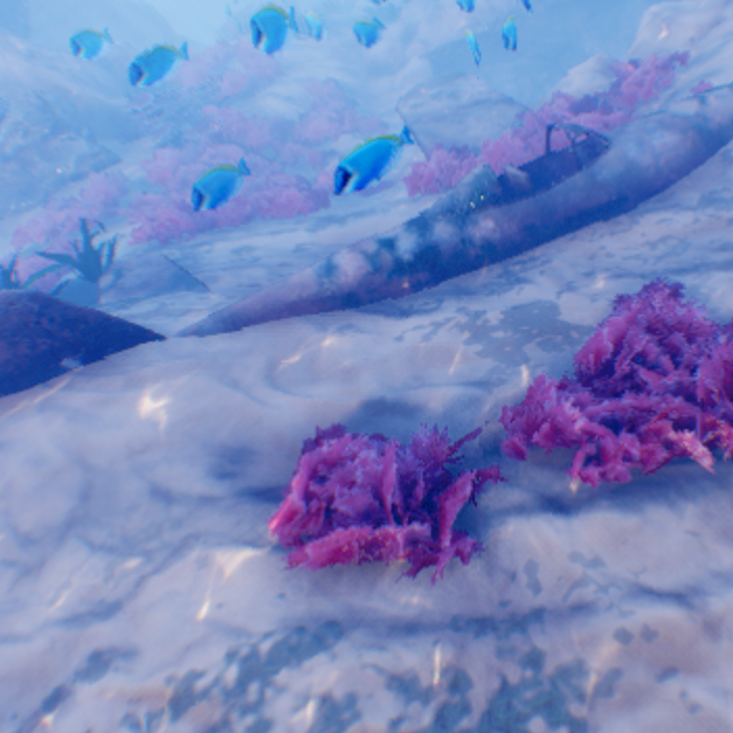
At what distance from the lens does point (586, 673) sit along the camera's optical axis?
12.3ft

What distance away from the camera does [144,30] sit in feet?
105

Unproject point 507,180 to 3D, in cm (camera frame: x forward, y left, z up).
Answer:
(793, -175, 230)

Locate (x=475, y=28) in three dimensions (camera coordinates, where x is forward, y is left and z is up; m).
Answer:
(20.19, -3.49, 10.67)

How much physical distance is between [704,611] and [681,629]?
0.61 feet

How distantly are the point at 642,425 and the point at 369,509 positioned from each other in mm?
1998

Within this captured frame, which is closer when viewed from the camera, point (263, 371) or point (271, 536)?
point (271, 536)

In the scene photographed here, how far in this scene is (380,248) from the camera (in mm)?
7510

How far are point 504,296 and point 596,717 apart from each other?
14.2ft

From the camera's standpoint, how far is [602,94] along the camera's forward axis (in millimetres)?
10821

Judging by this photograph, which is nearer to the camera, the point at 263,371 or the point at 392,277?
the point at 263,371

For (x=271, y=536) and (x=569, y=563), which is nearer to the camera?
(x=569, y=563)

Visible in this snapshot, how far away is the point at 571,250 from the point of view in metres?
7.44

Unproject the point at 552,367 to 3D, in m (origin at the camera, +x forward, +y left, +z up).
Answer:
(5.74, -1.67, -0.01)

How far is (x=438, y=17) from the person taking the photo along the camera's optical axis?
68.3ft

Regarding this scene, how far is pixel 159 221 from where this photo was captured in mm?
11580

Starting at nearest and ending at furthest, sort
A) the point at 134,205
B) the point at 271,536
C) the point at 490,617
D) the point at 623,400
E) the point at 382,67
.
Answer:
the point at 490,617, the point at 623,400, the point at 271,536, the point at 134,205, the point at 382,67

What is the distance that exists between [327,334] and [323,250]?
265 centimetres

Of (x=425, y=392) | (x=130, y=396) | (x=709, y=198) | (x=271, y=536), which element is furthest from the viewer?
(x=709, y=198)

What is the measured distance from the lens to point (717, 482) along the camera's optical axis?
4.35 m

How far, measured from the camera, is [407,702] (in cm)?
395

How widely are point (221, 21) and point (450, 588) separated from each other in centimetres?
6292

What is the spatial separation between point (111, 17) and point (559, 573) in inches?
1314
